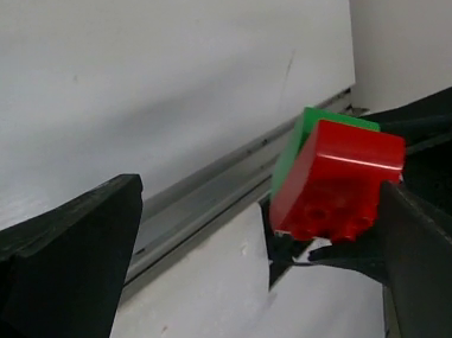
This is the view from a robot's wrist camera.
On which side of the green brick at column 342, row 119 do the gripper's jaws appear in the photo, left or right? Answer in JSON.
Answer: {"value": "left"}
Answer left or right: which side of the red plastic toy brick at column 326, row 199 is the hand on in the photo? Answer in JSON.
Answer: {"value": "left"}
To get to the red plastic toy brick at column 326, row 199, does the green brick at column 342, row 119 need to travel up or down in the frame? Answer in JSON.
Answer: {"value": "down"}
